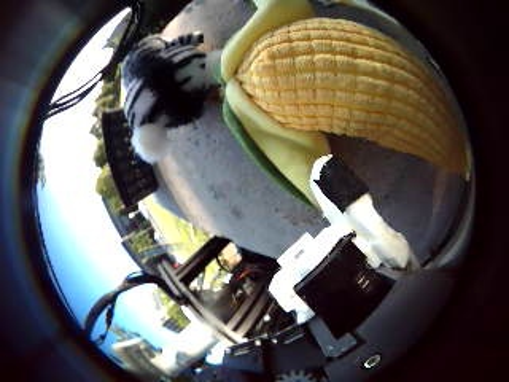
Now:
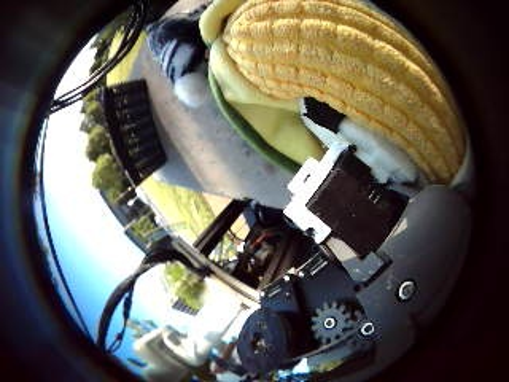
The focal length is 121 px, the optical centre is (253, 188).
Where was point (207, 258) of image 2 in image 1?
[187, 287]
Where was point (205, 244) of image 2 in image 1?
[186, 274]
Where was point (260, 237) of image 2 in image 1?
[243, 273]
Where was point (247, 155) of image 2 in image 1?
[216, 198]
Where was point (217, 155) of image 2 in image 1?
[194, 193]
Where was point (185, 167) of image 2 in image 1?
[173, 197]
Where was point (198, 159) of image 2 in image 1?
[181, 193]
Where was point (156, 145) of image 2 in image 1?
[149, 172]
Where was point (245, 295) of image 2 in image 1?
[218, 328]
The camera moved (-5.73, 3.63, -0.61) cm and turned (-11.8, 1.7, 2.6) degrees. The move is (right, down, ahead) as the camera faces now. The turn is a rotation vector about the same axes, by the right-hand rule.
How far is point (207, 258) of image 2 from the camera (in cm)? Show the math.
Same point in image 1: (187, 287)
Lens distortion: too large to triangulate
Depth by eye ≈ 34.0 cm
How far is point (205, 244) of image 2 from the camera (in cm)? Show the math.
Same point in image 1: (186, 274)
Lens distortion: too large to triangulate
Depth by eye ≈ 33.9 cm
